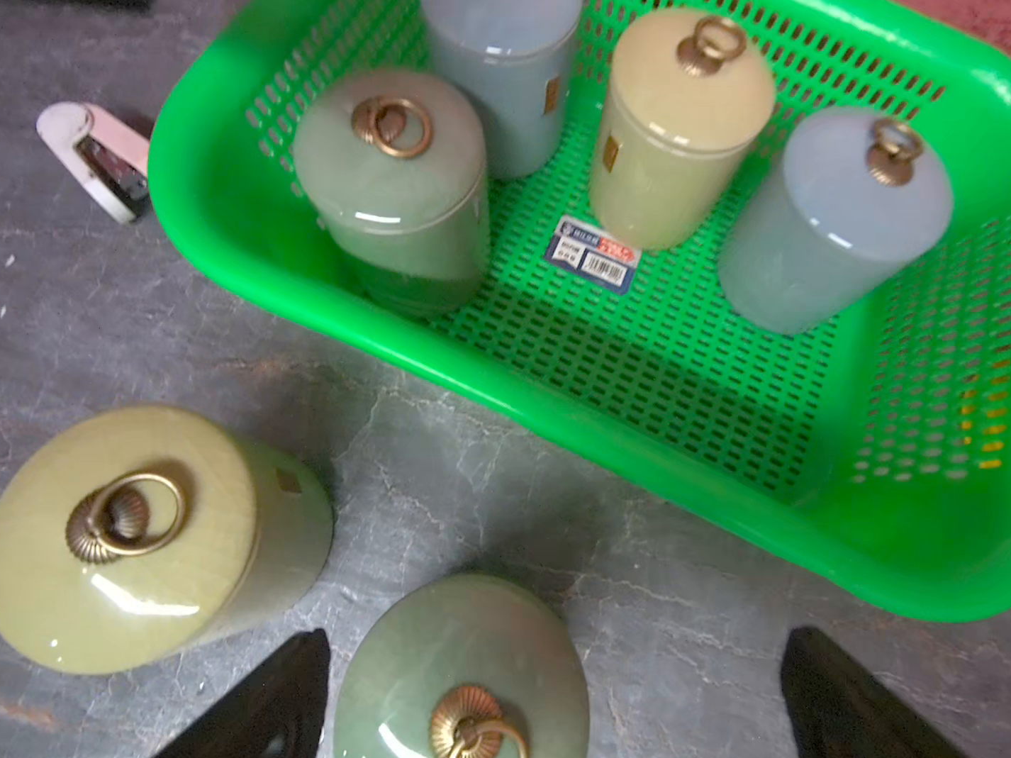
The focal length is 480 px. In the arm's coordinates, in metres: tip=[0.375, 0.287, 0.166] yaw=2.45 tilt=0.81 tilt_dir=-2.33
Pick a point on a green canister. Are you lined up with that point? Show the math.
Green canister: at (466, 702)
Spot straight below the gripper: (537, 626)
Offset right in the picture ≈ -0.022 m
Offset up in the picture ≈ -0.018 m
Picture right, in the arm's axes = (cos(yaw), sin(yaw)) = (cos(2.45), sin(2.45)) = (-0.770, 0.638)
Picture up, in the arm's axes = (-sin(yaw), cos(yaw)) = (-0.638, -0.770)
Move = offset right × picture right + offset up × picture up = -0.022 × (-0.770, 0.638) + (-0.018) × (-0.638, -0.770) = (0.028, 0.000) m
Goal = tip + move = (0.375, 0.287) + (0.028, 0.000) = (0.403, 0.287) m
Distance to move = √(0.028² + 0.000²) = 0.028 m
Lined up (within 0.02 m)? 0.028 ≥ 0.02, so no
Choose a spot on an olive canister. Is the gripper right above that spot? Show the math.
Olive canister: at (120, 539)
Spot straight below the gripper: (537, 626)
Offset right in the picture ≈ -0.127 m
Offset up in the picture ≈ 0.023 m
Picture right, in the arm's axes = (cos(yaw), sin(yaw)) = (cos(2.45), sin(2.45)) = (-0.770, 0.638)
Picture up, in the arm's axes = (-sin(yaw), cos(yaw)) = (-0.638, -0.770)
Move = offset right × picture right + offset up × picture up = -0.127 × (-0.770, 0.638) + 0.023 × (-0.638, -0.770) = (0.083, -0.099) m
Goal = tip + move = (0.375, 0.287) + (0.083, -0.099) = (0.458, 0.188) m
Distance to move = √(0.083² + (-0.099)²) = 0.129 m
Lined up (within 0.02 m)? 0.129 ≥ 0.02, so no
